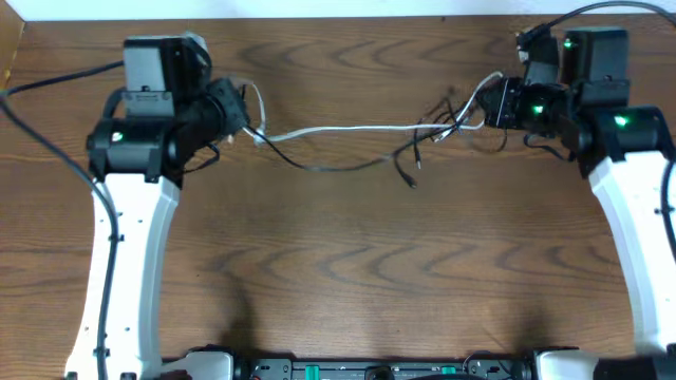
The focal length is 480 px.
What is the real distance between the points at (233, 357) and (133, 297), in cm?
32.7
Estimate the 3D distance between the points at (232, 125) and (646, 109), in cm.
45.8
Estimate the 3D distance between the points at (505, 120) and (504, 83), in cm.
4.8
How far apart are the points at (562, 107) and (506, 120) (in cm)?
7.6
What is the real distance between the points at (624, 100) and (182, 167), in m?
0.468
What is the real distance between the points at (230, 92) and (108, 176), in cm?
20.7
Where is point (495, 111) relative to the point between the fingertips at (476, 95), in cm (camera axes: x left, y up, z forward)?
0.3, -3.9, -9.4
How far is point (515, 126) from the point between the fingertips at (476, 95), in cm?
10.3
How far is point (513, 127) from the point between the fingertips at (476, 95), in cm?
10.4
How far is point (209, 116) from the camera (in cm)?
56.9
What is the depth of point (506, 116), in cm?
61.8
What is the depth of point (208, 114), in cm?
56.8
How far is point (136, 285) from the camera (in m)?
0.409
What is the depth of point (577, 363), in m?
0.570
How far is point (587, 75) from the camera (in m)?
0.512
